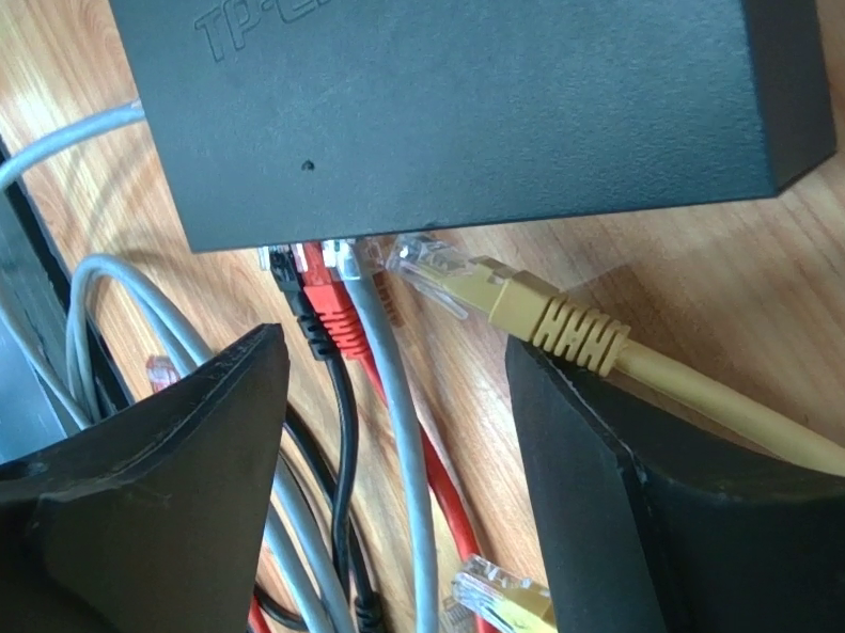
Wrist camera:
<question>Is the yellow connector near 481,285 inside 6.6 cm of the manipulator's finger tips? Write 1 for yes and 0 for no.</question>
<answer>1</answer>
